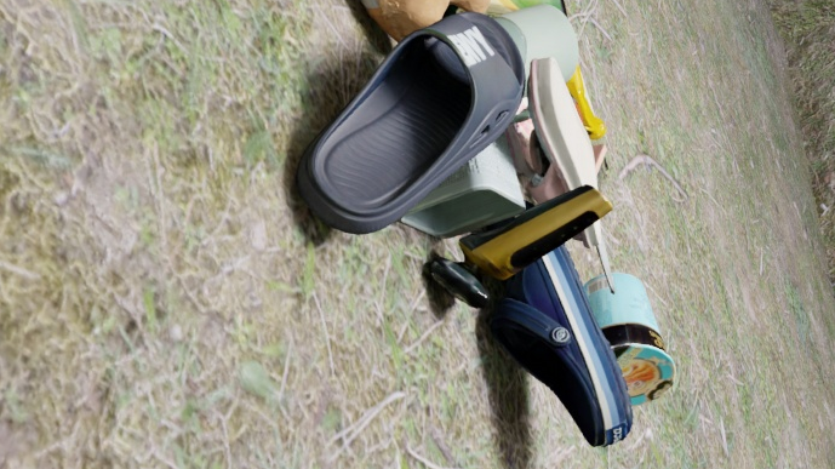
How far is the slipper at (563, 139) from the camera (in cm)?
106.9
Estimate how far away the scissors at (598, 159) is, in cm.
122.6
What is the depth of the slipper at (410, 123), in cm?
88.2
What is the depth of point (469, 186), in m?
0.94
